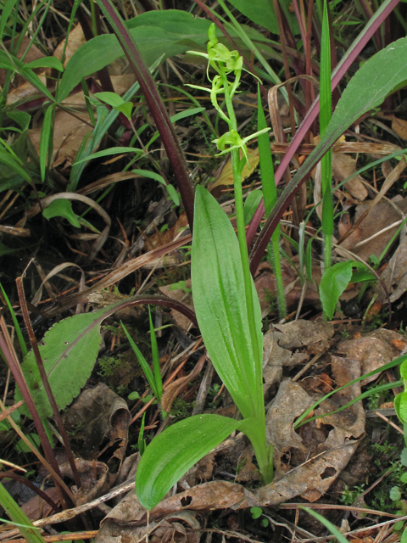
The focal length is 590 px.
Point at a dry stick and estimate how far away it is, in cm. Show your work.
Location: (46, 380)
Endpoints: (17, 278), (80, 487)
Apparent span = sqrt((80 - 17)^2 + (487 - 278)^2) = 218 px
Physical span ≈ 8.0 cm
Distance = focal length * physical span / apparent span = 590 * 8.0 / 218 = 21.7 cm
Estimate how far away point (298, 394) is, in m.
0.243
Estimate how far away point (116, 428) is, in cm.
26.1
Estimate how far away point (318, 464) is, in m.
0.224
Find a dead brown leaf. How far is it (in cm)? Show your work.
Location: (99, 421)
Endpoints: (91, 389), (120, 461)
Apparent span = sqrt((120 - 91)^2 + (461 - 389)^2) = 78 px
Physical span ≈ 3.5 cm
Distance = focal length * physical span / apparent span = 590 * 3.5 / 78 = 26.5 cm
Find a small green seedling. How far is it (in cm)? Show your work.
Location: (146, 367)
Endpoints: (148, 307), (163, 419)
Apparent span = sqrt((163 - 148)^2 + (419 - 307)^2) = 113 px
Physical span ≈ 4.8 cm
Distance = focal length * physical span / apparent span = 590 * 4.8 / 113 = 25.1 cm
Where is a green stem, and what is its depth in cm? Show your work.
Location: (259, 409)
Endpoints: (222, 66), (266, 484)
Apparent span = sqrt((266 - 222)^2 + (484 - 66)^2) = 420 px
Physical span ≈ 15.1 cm
Distance = focal length * physical span / apparent span = 590 * 15.1 / 420 = 21.2 cm
